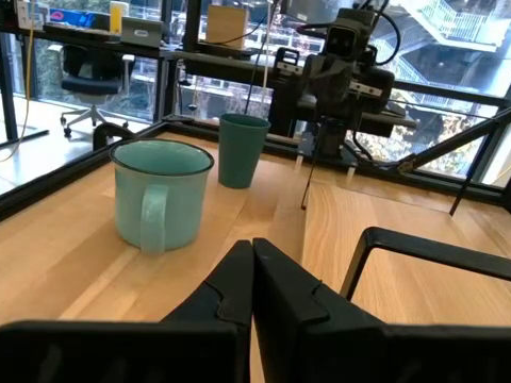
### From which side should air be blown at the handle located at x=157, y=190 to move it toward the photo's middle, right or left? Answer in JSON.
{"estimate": "left"}

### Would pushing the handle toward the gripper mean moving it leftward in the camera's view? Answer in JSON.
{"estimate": "no"}

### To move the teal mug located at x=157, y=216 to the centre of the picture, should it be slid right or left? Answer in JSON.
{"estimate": "right"}

